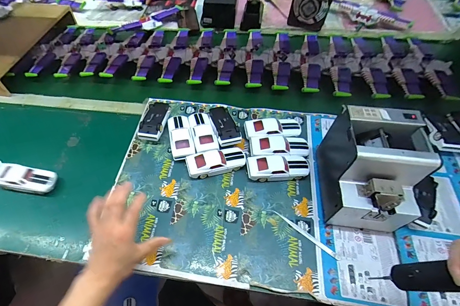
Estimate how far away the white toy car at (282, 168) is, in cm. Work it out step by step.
Edge pixels: (247, 169), (309, 166)
Real span ≈ 13.5 cm
Span in pixels = √((309 − 247)² + (169 − 166)²) = 62 px
Focal length ≈ 240 px
Distance = focal length × real span ÷ span in pixels = 240 × 13.5 ÷ 62 = 52.3 cm
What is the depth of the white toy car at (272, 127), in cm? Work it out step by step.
Edge pixels: (244, 129), (300, 126)
Real span ≈ 13.5 cm
Span in pixels = √((300 − 244)² + (129 − 126)²) = 56 px
Distance = focal length × real span ÷ span in pixels = 240 × 13.5 ÷ 56 = 57.9 cm
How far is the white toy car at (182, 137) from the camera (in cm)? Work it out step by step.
Edge pixels: (174, 116), (184, 158)
Real span ≈ 10.5 cm
Span in pixels = √((184 − 174)² + (158 − 116)²) = 43 px
Distance = focal length × real span ÷ span in pixels = 240 × 10.5 ÷ 43 = 58.6 cm
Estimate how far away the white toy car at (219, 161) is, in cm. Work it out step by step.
Edge pixels: (187, 169), (245, 155)
Real span ≈ 13.4 cm
Span in pixels = √((245 − 187)² + (169 − 155)²) = 60 px
Distance = focal length × real span ÷ span in pixels = 240 × 13.4 ÷ 60 = 53.6 cm
